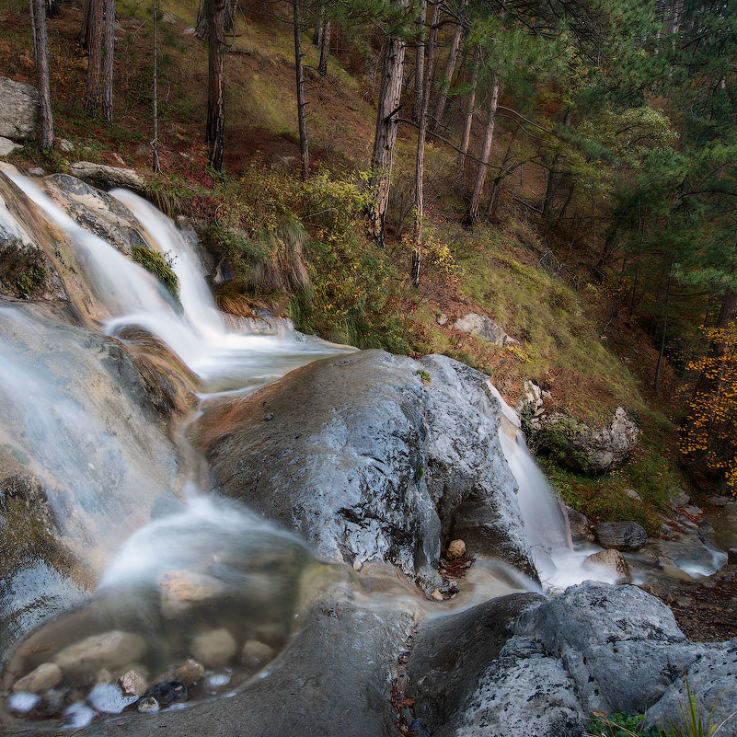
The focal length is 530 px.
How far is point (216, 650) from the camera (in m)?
3.203
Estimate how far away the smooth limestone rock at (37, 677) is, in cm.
285.0
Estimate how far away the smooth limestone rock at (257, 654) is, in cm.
318.0
